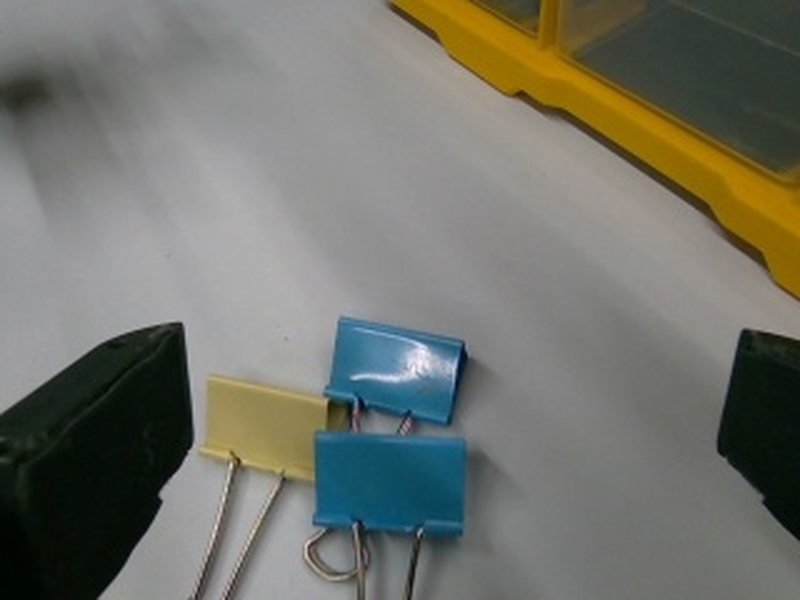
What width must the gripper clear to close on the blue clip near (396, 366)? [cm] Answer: 2.7 centimeters
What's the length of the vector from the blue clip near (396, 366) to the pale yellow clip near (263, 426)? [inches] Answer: 1.8 inches
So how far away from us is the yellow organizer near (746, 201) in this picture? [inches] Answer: 7.0 inches
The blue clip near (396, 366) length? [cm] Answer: 4.1 centimeters
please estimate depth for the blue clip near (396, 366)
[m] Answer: 0.171 meters
